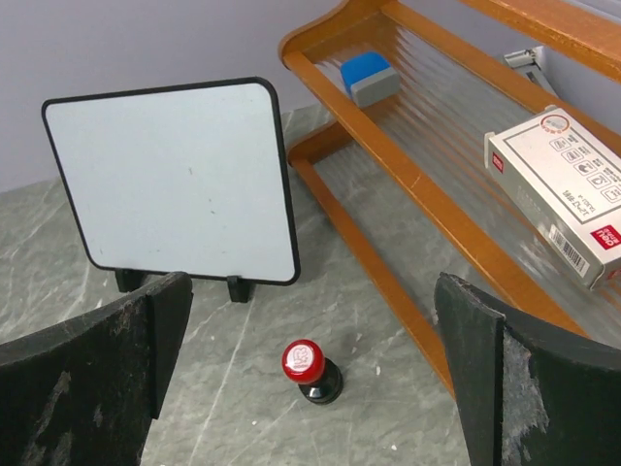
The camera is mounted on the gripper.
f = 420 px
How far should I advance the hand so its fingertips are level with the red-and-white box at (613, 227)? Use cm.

6.9 cm

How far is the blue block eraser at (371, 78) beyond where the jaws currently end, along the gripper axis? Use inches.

10.4 in

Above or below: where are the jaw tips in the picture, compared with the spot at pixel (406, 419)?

above

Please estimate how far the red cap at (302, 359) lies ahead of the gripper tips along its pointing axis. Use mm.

61 mm

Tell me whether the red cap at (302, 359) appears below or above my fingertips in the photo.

below

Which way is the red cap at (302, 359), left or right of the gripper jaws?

left

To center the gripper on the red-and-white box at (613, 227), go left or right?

right

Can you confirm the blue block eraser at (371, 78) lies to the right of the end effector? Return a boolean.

true

